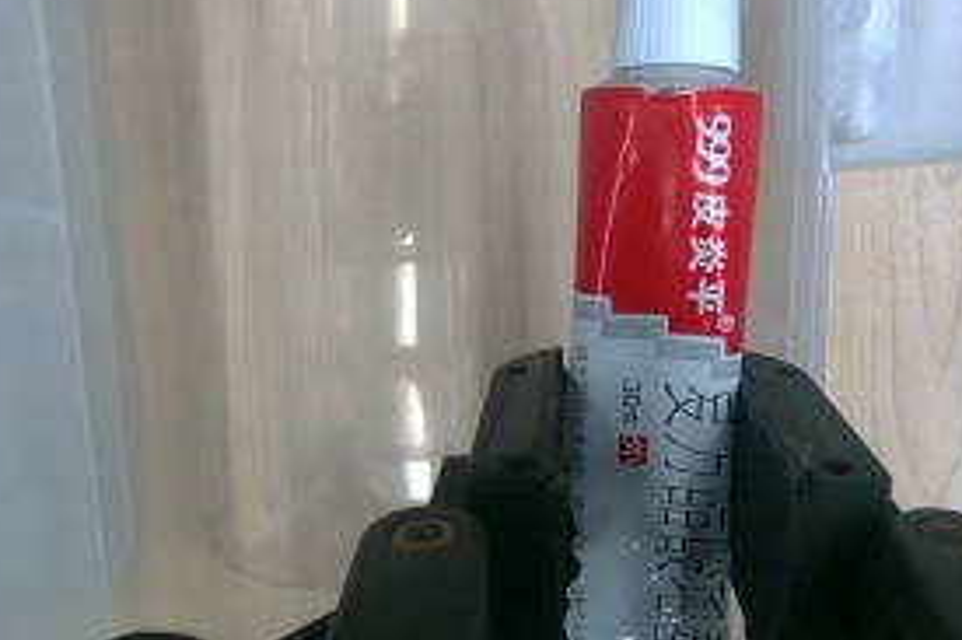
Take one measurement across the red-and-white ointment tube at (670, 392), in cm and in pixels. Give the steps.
Physical size ≈ 2.0 cm
Edge pixels: (574, 389), (735, 395)
Size in pixels = √((735 - 574)² + (395 - 389)²) = 161 px
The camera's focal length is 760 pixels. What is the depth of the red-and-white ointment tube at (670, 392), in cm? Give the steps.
Depth = focal length × physical size / size in pixels = 760 × 2.0 / 161 = 9.4 cm
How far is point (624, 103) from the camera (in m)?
0.088
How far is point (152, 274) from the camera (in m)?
0.247
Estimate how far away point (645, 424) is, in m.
0.095
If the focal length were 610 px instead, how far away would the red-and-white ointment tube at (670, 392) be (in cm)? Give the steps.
Depth = focal length × physical size / size in pixels = 610 × 2.0 / 161 = 7.6 cm
